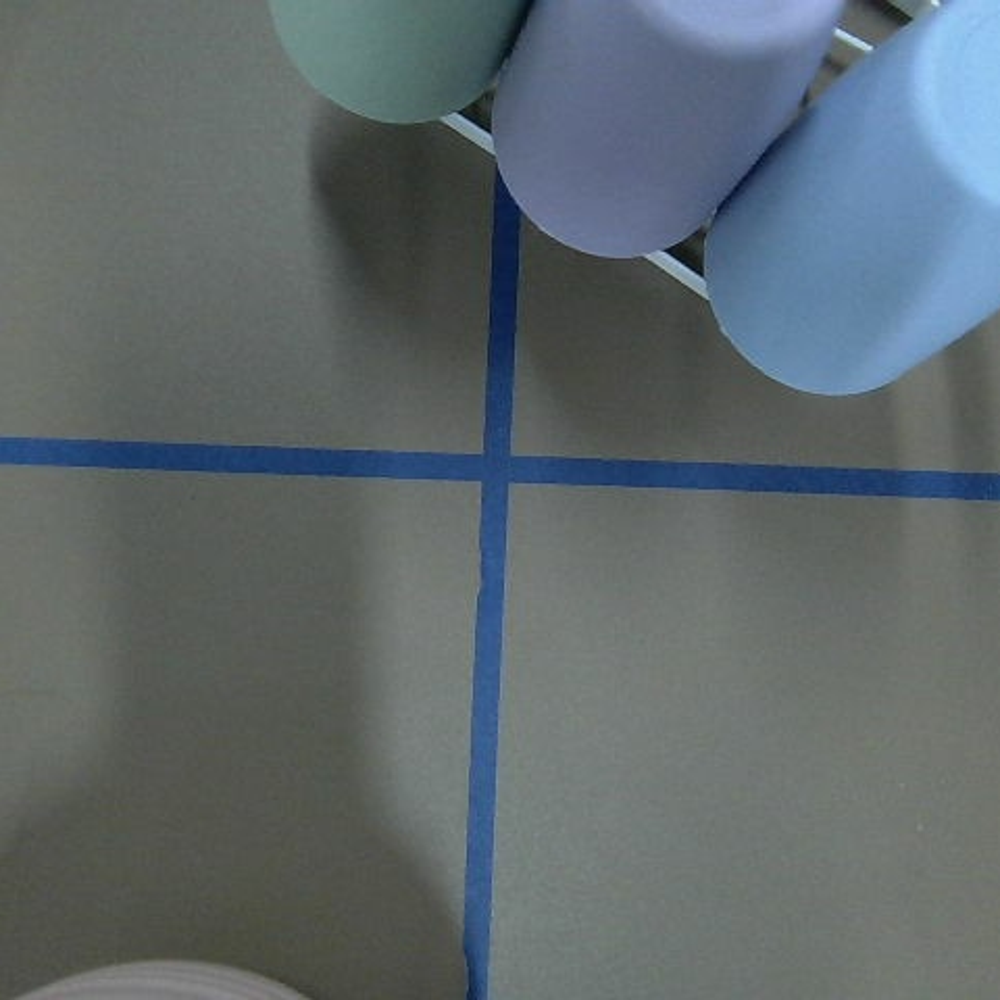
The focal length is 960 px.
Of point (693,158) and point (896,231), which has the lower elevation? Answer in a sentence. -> Point (693,158) is lower.
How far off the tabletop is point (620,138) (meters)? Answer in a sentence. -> Its height is 0.12 metres.
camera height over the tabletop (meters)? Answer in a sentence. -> It's 0.36 metres up.
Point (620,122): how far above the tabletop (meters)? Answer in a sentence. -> Its height is 0.12 metres.
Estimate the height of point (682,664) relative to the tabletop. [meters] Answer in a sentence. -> It's 0.00 metres up.
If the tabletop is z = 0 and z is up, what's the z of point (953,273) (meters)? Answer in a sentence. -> Its height is 0.14 metres.
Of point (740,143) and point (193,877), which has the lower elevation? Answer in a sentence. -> It's point (193,877).
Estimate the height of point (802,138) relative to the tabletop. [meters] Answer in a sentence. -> Its height is 0.12 metres.
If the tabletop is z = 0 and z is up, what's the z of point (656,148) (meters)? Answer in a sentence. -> It's 0.12 metres up.
